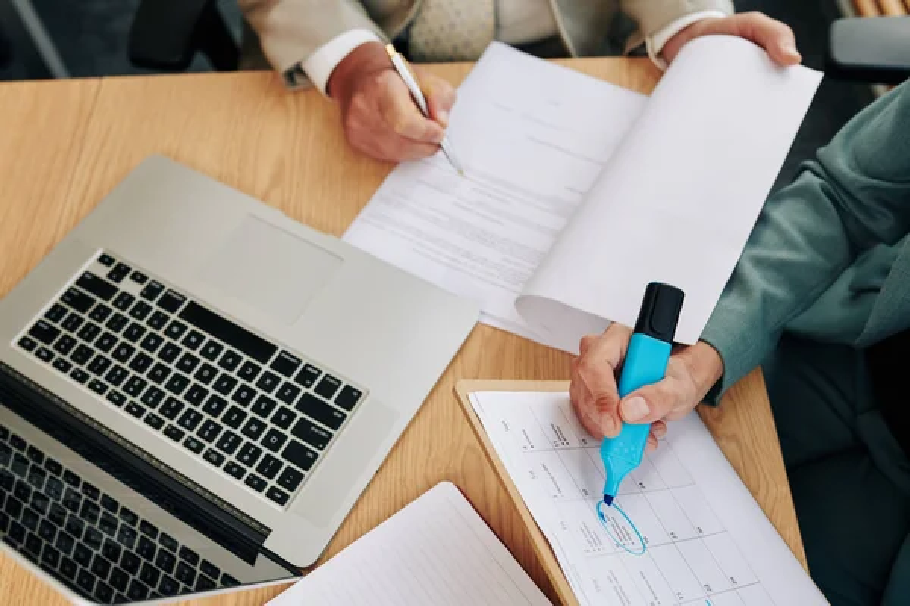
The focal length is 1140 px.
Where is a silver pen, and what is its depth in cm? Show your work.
Pixel: (419, 99)
Edges: (389, 44), (461, 173)
Size in pixels = √((461 − 389)² + (173 − 44)²) = 148 px
Physical size ≈ 12.2 cm
Depth = focal length × physical size ÷ size in pixels = 1140 × 12.2 ÷ 148 = 94.0 cm
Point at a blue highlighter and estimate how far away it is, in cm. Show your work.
Pixel: (639, 376)
Edges: (607, 505), (666, 285)
Size in pixels = √((666 − 607)² + (505 − 285)²) = 228 px
Physical size ≈ 15.3 cm
Depth = focal length × physical size ÷ size in pixels = 1140 × 15.3 ÷ 228 = 76.5 cm
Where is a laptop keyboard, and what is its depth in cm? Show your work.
Pixel: (193, 377)
Edges: (53, 302), (326, 447)
Size in pixels = √((326 − 53)² + (447 − 302)²) = 309 px
Physical size ≈ 22.9 cm
Depth = focal length × physical size ÷ size in pixels = 1140 × 22.9 ÷ 309 = 84.5 cm
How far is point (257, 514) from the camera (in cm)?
80.0
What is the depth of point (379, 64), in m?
0.967
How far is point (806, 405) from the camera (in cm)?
102.7
